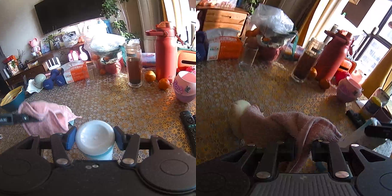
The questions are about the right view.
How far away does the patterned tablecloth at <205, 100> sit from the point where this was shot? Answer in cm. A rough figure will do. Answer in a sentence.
It's 27cm away.

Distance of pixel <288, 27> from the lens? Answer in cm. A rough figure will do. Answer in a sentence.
It's 48cm away.

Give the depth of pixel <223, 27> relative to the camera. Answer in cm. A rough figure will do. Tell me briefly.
123cm, roughly.

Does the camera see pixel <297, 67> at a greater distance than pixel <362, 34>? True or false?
false

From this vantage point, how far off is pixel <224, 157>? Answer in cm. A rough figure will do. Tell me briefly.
Depth: 7cm.

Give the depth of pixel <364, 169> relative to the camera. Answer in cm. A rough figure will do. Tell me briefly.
Looks like 6cm.

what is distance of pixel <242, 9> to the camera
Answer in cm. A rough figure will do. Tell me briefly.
136cm or so.

